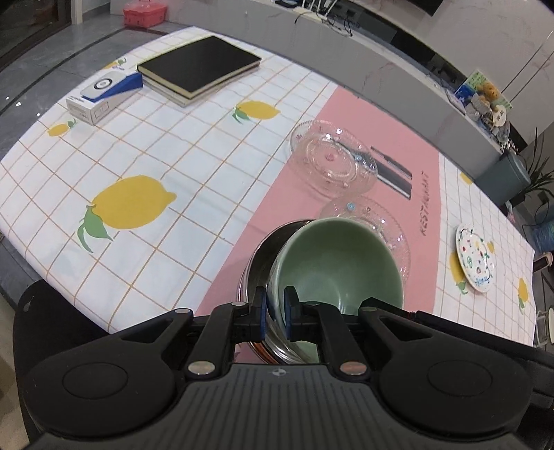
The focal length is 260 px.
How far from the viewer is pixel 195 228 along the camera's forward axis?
0.27 meters

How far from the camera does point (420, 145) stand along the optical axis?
49.9cm

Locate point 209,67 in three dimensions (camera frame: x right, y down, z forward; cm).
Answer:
(-11.7, -28.1, 36.9)

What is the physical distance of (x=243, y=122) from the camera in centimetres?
36.1

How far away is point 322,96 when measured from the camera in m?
0.46

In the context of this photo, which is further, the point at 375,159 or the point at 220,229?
the point at 375,159

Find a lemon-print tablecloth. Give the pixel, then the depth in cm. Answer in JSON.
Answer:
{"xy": [145, 166], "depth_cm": 28.1}

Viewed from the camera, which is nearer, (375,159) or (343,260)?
(343,260)

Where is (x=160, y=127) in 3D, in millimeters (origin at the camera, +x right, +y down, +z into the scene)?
(-163, -143, 313)

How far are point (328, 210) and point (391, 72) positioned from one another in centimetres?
129.3

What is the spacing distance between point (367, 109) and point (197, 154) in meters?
0.39

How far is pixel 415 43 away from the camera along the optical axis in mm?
1103

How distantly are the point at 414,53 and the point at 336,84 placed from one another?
4.100 ft

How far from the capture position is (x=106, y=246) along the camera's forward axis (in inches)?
8.96

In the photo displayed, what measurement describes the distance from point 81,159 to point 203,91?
0.21 meters

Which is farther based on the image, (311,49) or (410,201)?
(311,49)

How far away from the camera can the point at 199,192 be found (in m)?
0.29

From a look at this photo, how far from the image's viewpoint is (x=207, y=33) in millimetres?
481
